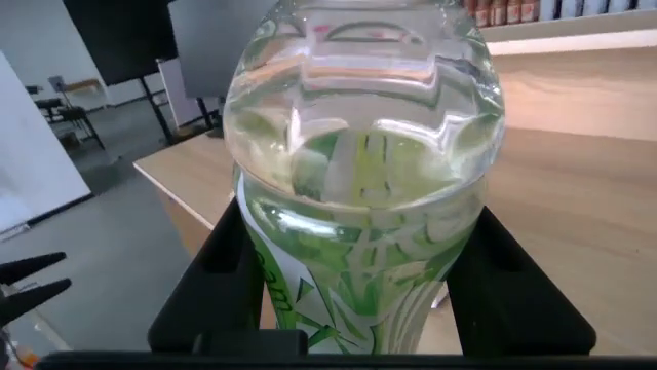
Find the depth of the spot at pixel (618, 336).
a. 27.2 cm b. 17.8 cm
a
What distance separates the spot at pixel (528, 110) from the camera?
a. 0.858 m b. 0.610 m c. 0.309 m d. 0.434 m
b
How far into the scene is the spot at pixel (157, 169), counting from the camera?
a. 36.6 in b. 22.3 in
a
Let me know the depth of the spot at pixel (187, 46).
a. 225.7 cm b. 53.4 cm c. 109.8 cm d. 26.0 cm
c
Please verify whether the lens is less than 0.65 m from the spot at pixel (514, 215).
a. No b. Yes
b
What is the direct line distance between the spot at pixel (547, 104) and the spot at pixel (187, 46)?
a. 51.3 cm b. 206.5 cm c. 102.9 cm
c
